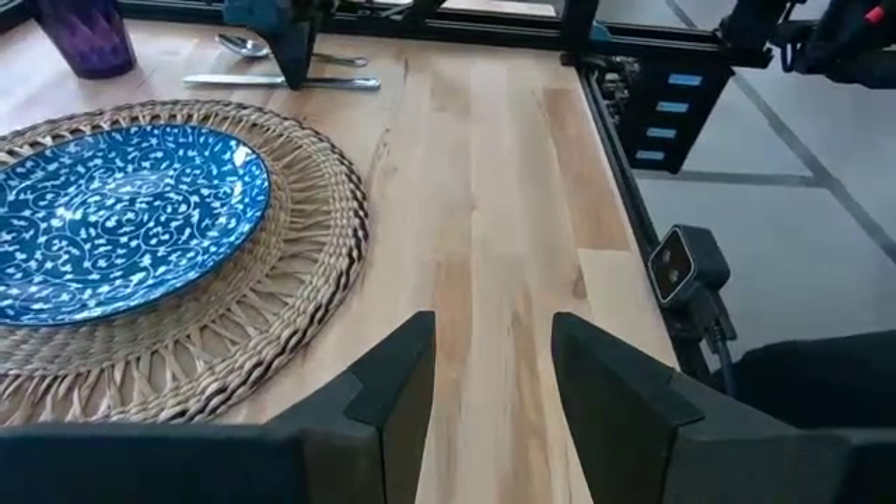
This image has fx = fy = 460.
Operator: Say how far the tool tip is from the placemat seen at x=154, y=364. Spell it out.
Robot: Twenty-seven centimetres
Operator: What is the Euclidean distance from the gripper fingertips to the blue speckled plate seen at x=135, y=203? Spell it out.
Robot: Thirty-seven centimetres
